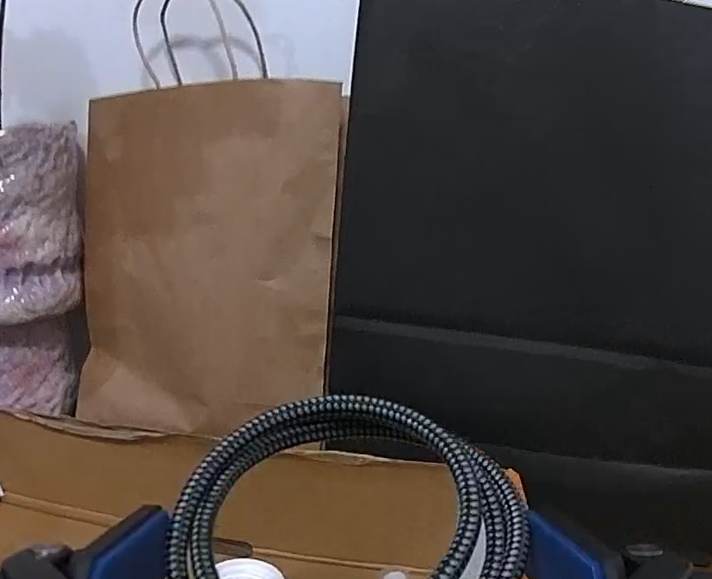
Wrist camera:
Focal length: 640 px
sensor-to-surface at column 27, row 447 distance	13.2 inches
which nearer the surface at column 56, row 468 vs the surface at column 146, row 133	The surface at column 56, row 468
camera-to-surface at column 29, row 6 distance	18.8 inches
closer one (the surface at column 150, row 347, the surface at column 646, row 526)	The surface at column 646, row 526
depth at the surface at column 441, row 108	12.9 inches
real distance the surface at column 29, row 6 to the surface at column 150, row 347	13.1 inches
